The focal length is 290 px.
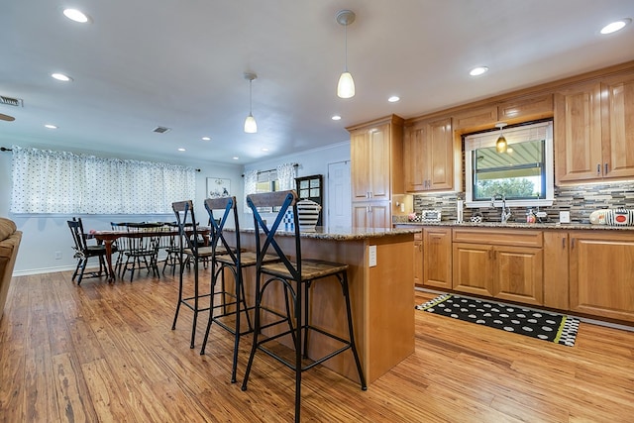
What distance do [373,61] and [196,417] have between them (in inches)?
111

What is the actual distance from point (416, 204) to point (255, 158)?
4.12 m

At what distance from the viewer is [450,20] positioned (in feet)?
6.64

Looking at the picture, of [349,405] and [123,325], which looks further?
[123,325]

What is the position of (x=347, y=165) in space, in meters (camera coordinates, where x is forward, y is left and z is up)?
(5.53, -0.57, 0.87)

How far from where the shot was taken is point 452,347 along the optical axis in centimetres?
222

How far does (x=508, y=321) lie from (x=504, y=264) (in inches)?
25.4

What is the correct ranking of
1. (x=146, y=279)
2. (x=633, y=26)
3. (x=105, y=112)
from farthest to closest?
1. (x=146, y=279)
2. (x=105, y=112)
3. (x=633, y=26)

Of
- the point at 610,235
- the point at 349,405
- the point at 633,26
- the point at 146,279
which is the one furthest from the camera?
the point at 146,279

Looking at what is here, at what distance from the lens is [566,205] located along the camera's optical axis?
3.24 meters

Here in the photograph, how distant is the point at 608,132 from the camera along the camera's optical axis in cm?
276

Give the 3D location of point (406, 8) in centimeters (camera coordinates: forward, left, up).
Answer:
(190, -59, 133)

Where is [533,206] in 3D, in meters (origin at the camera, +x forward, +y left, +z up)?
(3.46, -2.57, 0.06)

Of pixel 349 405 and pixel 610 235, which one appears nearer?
pixel 349 405

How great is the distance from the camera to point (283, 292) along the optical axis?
7.25 feet

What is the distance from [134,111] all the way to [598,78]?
16.8 feet

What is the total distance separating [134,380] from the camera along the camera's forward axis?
5.87 feet

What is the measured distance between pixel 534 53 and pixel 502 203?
69.6 inches

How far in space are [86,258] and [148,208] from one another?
2000mm

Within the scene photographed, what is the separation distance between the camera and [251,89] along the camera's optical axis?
309 centimetres

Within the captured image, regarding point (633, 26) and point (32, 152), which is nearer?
point (633, 26)

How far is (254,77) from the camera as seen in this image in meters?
2.80

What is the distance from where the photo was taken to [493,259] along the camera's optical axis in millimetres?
3188
